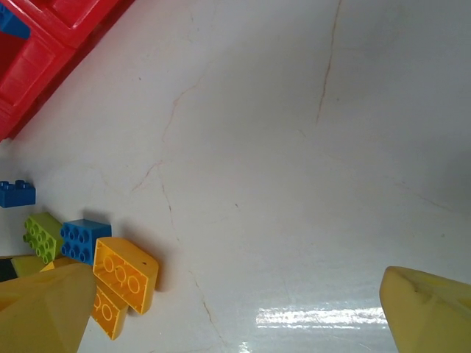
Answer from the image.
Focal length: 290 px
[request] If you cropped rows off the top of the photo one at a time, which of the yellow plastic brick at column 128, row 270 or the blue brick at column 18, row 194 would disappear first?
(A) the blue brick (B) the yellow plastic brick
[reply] A
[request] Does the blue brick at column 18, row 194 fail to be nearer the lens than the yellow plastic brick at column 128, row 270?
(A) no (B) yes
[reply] B
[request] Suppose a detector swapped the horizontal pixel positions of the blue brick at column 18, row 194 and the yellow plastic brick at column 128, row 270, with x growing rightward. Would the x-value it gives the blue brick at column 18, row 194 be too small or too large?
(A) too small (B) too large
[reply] B
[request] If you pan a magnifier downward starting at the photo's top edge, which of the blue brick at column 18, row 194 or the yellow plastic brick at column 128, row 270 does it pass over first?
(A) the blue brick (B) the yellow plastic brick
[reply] A
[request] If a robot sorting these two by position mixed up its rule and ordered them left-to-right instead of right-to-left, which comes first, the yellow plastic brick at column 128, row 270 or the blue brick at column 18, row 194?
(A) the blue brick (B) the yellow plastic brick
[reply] A
